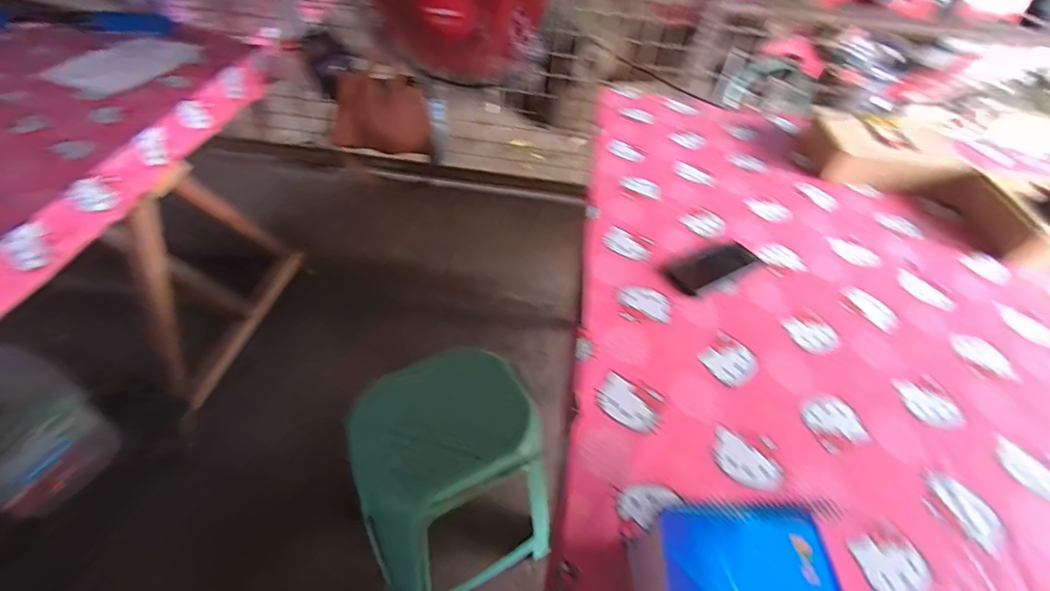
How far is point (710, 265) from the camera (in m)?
0.807
